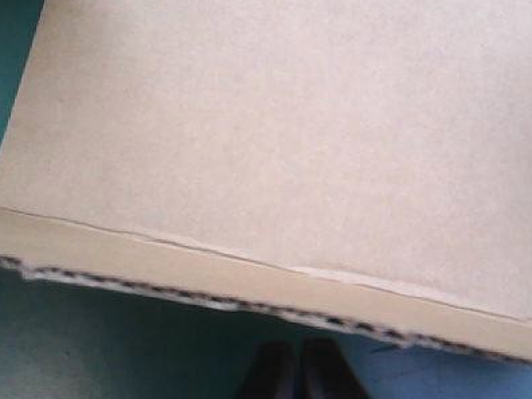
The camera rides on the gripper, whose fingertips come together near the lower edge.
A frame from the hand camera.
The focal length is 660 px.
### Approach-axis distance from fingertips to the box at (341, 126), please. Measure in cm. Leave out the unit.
9.8

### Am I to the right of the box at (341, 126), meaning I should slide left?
no

